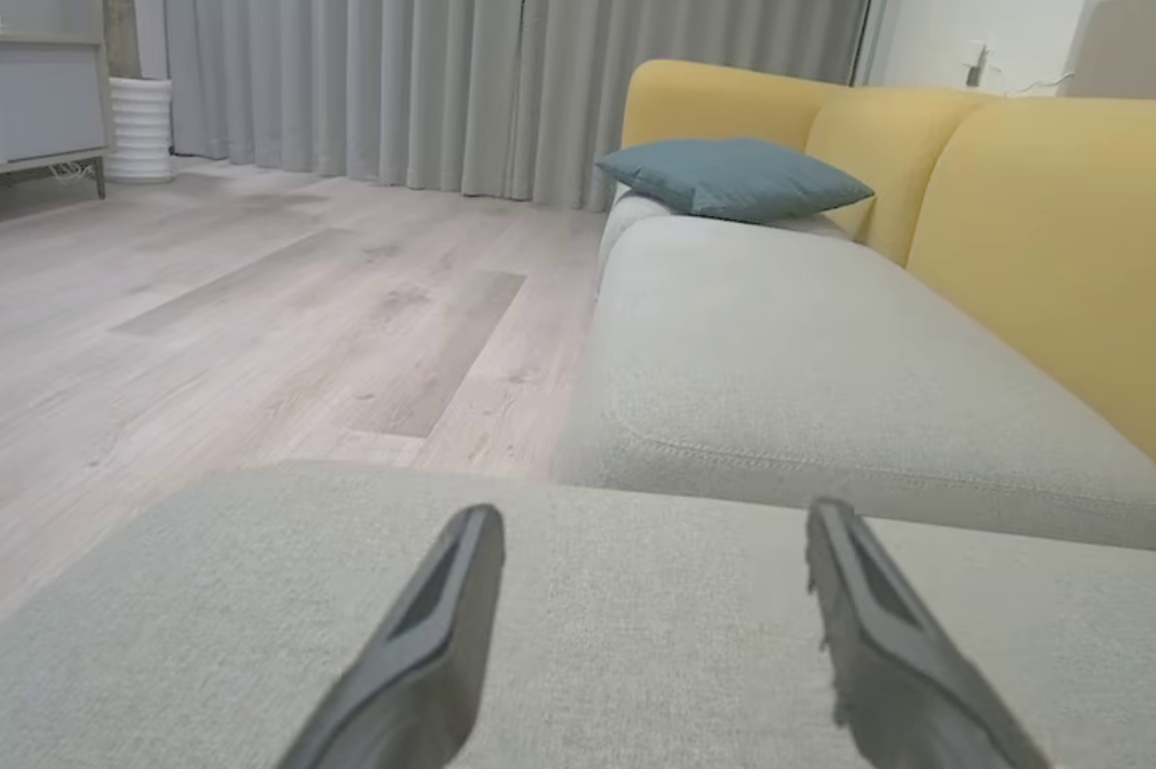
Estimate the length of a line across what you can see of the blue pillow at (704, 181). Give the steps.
Actual span ≈ 54.4 cm
Opposite edges: (621, 181), (860, 181)
Span in the image = 860 - 621 = 239 px
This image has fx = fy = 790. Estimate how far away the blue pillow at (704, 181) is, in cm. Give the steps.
Depth = focal length × actual span / span in the image = 790 × 54.4 / 239 = 179.8 cm
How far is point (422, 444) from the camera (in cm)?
130.1
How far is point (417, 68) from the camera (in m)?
3.415
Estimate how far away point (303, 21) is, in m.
3.330
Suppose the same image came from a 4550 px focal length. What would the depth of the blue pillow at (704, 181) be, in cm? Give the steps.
Depth = focal length × actual span / span in the image = 4550 × 54.4 / 239 = 1035.6 cm
